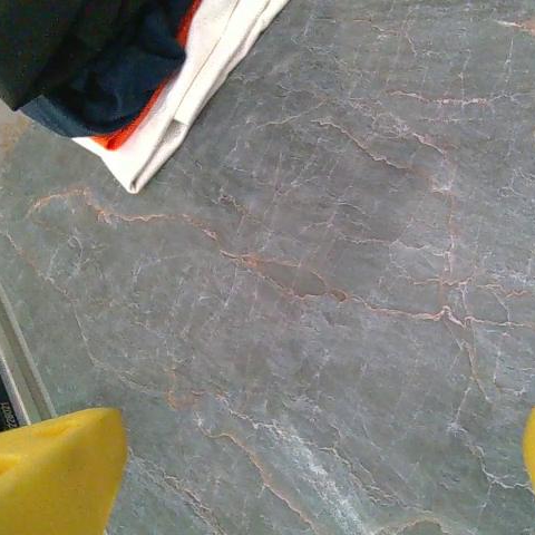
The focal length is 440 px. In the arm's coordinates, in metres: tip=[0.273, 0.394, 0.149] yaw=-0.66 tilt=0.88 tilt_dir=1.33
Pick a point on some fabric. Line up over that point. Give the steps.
Fabric: pixel (110, 91)
Going straight down, the gripper lands at: (445, 419)
Offset right in the picture ≈ -0.194 m
Offset up in the picture ≈ 0.212 m
Picture right, in the arm's axes = (cos(yaw), sin(yaw)) = (cos(-0.66), sin(-0.66)) = (0.790, -0.613)
Picture up, in the arm's axes = (-sin(yaw), cos(yaw)) = (0.613, 0.790)
Move = offset right · picture right + offset up · picture up = -0.194 · (0.790, -0.613) + 0.212 · (0.613, 0.790) = (-0.023, 0.286) m
Target = tip + move = (0.273, 0.394) + (-0.023, 0.286) = (0.250, 0.680) m
Length of the move = √((-0.023)² + 0.286²) = 0.287 m
Already lined up (within 0.02 m)? 0.287 ≥ 0.02, so no
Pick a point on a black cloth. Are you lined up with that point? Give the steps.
Black cloth: pixel (26, 45)
Going straight down, the gripper lands at: (445, 419)
Offset right in the picture ≈ -0.187 m
Offset up in the picture ≈ 0.198 m
Picture right, in the arm's axes = (cos(yaw), sin(yaw)) = (cos(-0.66), sin(-0.66)) = (0.790, -0.613)
Picture up, in the arm's axes = (-sin(yaw), cos(yaw)) = (0.613, 0.790)
Move = offset right · picture right + offset up · picture up = -0.187 · (0.790, -0.613) + 0.198 · (0.613, 0.790) = (-0.026, 0.271) m
Target = tip + move = (0.273, 0.394) + (-0.026, 0.271) = (0.247, 0.665) m
Length of the move = √((-0.026)² + 0.271²) = 0.272 m
Lined up (within 0.02 m)? 0.272 ≥ 0.02, so no
